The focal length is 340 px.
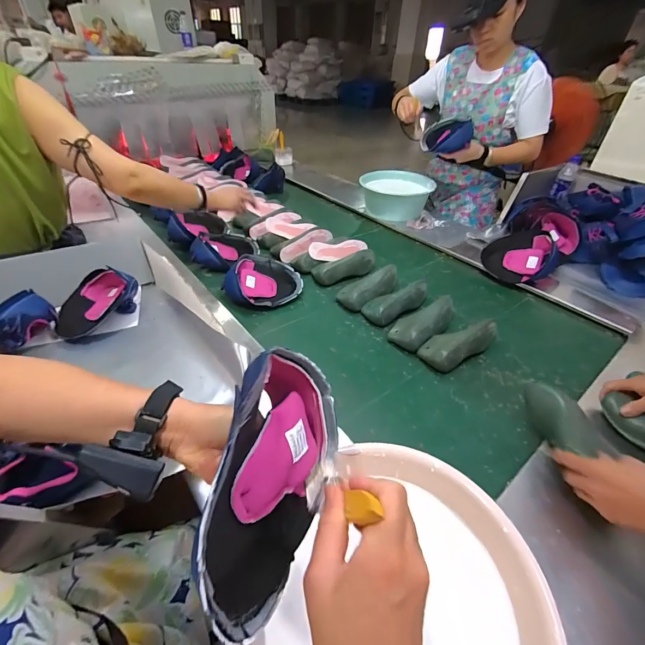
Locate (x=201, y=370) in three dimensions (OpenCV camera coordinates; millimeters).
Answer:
(-245, 97, 680)

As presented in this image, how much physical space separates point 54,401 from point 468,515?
1.542 ft

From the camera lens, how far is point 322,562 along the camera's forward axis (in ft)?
0.721

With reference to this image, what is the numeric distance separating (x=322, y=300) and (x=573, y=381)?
2.108ft

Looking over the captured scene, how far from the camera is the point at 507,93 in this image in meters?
1.277

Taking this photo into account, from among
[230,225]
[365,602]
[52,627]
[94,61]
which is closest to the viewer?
[365,602]

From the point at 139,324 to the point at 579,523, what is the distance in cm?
94.5

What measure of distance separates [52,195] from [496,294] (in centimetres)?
123.4

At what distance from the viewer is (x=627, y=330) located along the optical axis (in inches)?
35.11

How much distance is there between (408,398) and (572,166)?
1384 mm

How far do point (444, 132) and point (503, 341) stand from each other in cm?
94.2

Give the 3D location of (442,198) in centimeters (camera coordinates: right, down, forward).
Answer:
(55.1, -56.6, 154.5)

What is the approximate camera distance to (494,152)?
132.6 centimetres

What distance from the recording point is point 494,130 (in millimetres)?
1341

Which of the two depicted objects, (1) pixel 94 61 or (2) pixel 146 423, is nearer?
(2) pixel 146 423

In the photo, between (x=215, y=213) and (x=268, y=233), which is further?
(x=215, y=213)

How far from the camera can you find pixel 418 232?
4.438ft

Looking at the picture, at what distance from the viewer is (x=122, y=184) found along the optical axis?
2.729 ft

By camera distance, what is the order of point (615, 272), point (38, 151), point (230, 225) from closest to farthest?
point (38, 151)
point (615, 272)
point (230, 225)

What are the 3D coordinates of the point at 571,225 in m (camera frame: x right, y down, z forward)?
(0.800, -0.313, 1.086)

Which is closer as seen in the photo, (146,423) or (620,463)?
(146,423)

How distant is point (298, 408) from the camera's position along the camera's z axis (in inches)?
12.29

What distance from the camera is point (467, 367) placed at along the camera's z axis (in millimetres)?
805
